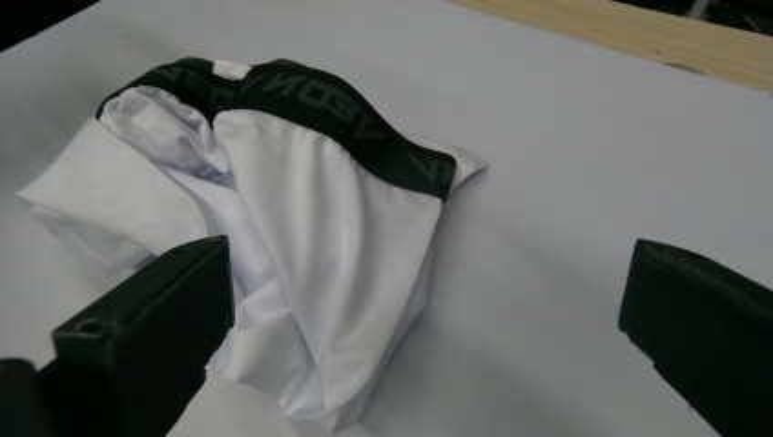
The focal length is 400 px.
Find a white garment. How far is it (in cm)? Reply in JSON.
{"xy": [245, 152], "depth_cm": 17.7}
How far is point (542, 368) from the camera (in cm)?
17.0
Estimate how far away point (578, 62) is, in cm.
27.3
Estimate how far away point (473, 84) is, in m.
0.278
